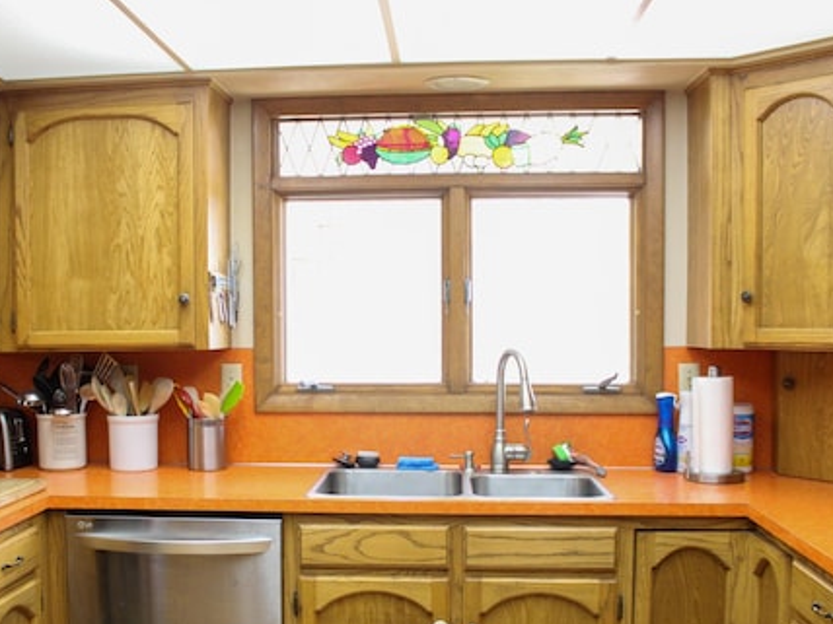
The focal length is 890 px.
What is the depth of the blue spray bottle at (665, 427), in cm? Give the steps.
Edge pixels: (665, 391), (665, 472)
True size ~ 24.9 cm
Size in the image = 472 - 391 = 81 px
Distance from the camera = focal length * true size / size in the image = 890 * 24.9 / 81 = 273.6 cm
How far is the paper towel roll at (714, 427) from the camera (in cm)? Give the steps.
Edge pixels: (712, 376), (711, 478)
True size ~ 29.1 cm
Size in the image = sqrt((712 - 711)**2 + (478 - 376)**2) = 102 px
Distance from the camera = focal length * true size / size in the image = 890 * 29.1 / 102 = 253.9 cm
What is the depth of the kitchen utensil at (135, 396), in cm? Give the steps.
Edge pixels: (133, 371), (135, 416)
True size ~ 14.2 cm
Size in the image = sqrt((135 - 133)**2 + (416 - 371)**2) = 45 px
Distance from the camera = focal length * true size / size in the image = 890 * 14.2 / 45 = 280.8 cm
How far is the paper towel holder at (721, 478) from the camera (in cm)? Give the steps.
Edge pixels: (687, 479), (747, 475)
True size ~ 17.3 cm
Size in the image = sqrt((747 - 687)**2 + (479 - 475)**2) = 60 px
Distance from the camera = focal length * true size / size in the image = 890 * 17.3 / 60 = 256.6 cm
